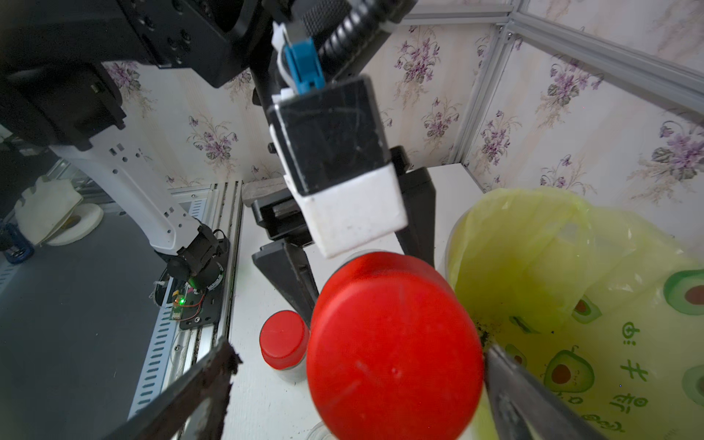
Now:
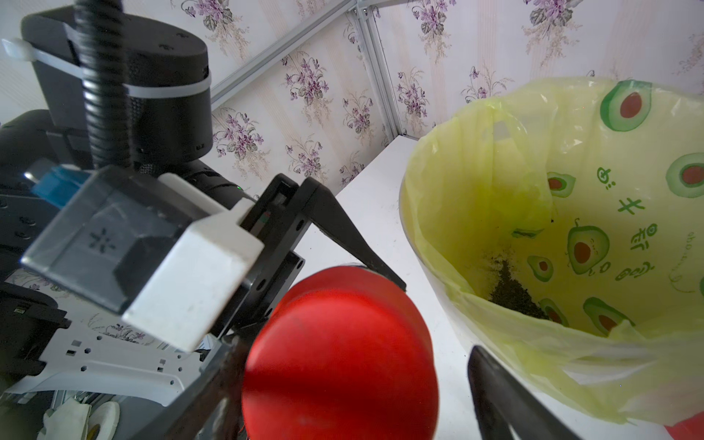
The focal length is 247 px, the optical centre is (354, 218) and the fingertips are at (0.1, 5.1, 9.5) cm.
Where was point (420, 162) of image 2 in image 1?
[488, 209]
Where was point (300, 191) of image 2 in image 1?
[414, 174]
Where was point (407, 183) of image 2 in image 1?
[469, 219]
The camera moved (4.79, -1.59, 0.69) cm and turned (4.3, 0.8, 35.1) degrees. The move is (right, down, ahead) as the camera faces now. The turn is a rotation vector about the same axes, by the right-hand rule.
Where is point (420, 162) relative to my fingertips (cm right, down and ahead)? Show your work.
Match in image 1: (488, 209)
Lens distortion: small
Without the rotation = (488, 209) rotated by (-4.3, -0.8, -35.1) degrees = (459, 153)
Disparity in x = 459 - 420 = 39 px
Pixels from centre = 459 - 354 = 105 px
Depth = (focal length × move right - pixels from centre × move ahead) / disparity = (247 × 4.79 - 105 × 0.69) / 39 = (1183.13 - 72.45) / 39 = 1110.68 / 39 = 28.5 cm
Right of the camera ≈ 7.6 cm
Down from the camera ≈ -6.0 cm
Offset = (right, down, depth) - fingertips = (7.6, -6.0, 28.5) - (0.1, 5.1, 9.5) = (7.5, -11.1, 19.0) cm
Between the fingers? no
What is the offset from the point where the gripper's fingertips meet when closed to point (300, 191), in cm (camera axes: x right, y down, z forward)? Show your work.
Match in image 1: (414, 174)
Lens distortion: small
Without the rotation = (414, 174) rotated by (-4.3, -0.8, -35.1) degrees = (380, 167)
Disparity in x = 380 - 300 = 80 px
Pixels from centre = 380 - 354 = 26 px
Depth = (focal length × move right - pixels from centre × move ahead) / disparity = (247 × 4.79 - 26 × 0.69) / 80 = (1183.13 - 17.94) / 80 = 1165.19 / 80 = 14.6 cm
Right of the camera = (x - centre x) × depth / focal length = (300 - 354) × 14.6 / 247 = -3.2 cm
Down from the camera = (y - centre y) × depth / focal length = (191 - 218) × 14.6 / 247 = -1.6 cm
Offset = (right, down, depth) - fingertips = (-3.2, -1.6, 14.6) - (0.1, 5.1, 9.5) = (-3.3, -6.7, 5.1) cm
Between the fingers? no
